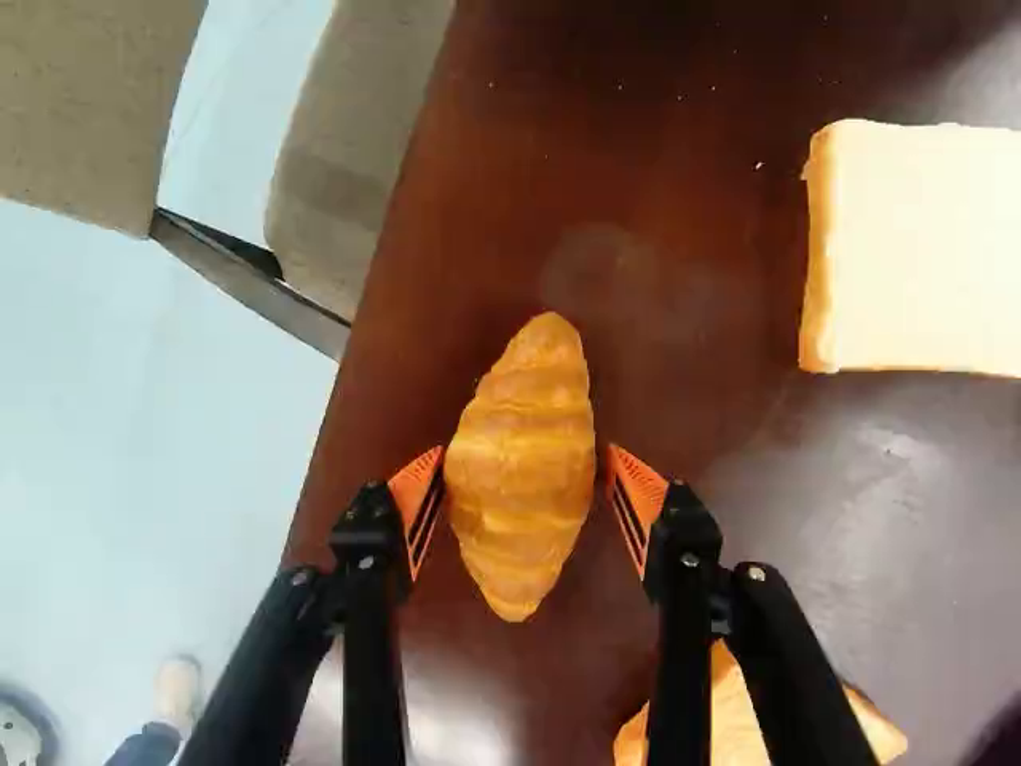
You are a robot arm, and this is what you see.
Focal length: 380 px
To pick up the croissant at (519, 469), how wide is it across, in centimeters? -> 6.4 centimeters
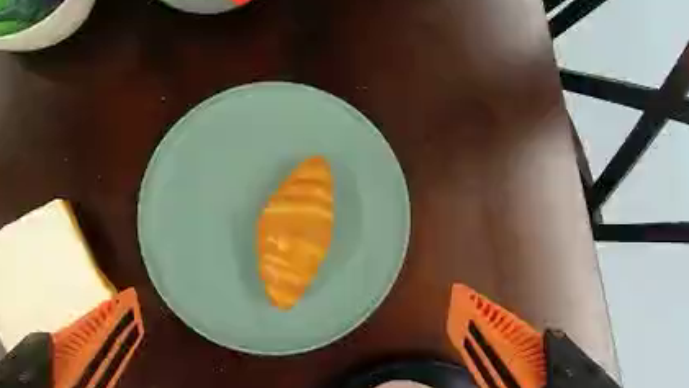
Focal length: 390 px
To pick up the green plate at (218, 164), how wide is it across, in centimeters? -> 25.8 centimeters
